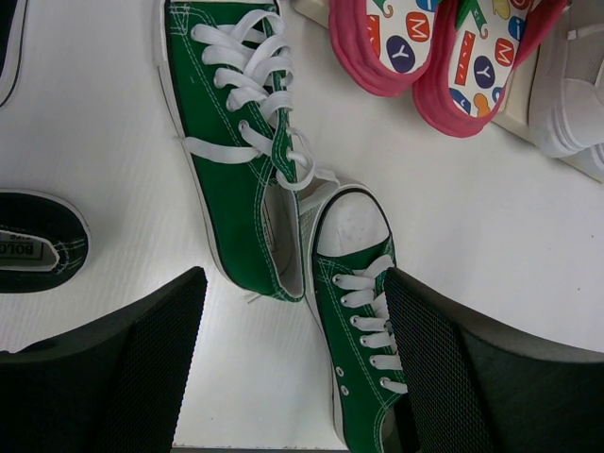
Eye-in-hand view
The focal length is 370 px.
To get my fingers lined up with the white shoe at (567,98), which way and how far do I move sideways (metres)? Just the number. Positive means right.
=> +0.253
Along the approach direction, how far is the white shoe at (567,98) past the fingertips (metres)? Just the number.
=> 0.229
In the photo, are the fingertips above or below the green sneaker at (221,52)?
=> below
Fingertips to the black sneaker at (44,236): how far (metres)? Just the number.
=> 0.139
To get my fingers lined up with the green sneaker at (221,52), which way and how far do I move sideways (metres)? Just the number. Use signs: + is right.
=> -0.046
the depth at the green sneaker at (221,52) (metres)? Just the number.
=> 0.230
